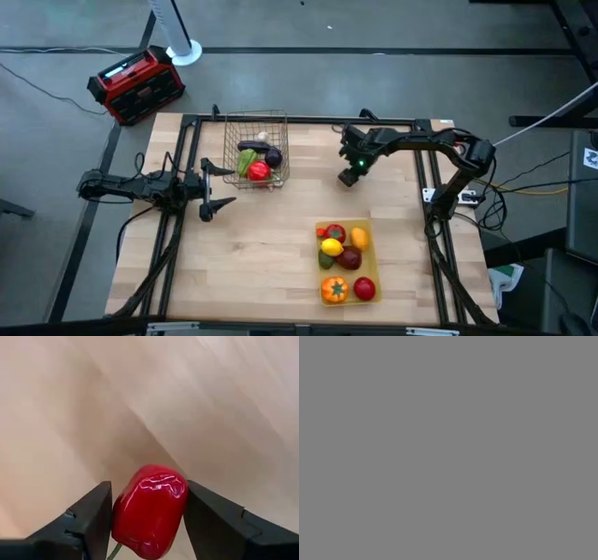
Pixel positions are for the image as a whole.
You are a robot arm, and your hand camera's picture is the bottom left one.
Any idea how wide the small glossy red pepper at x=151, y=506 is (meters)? The breadth of the small glossy red pepper at x=151, y=506 is about 0.028 m.
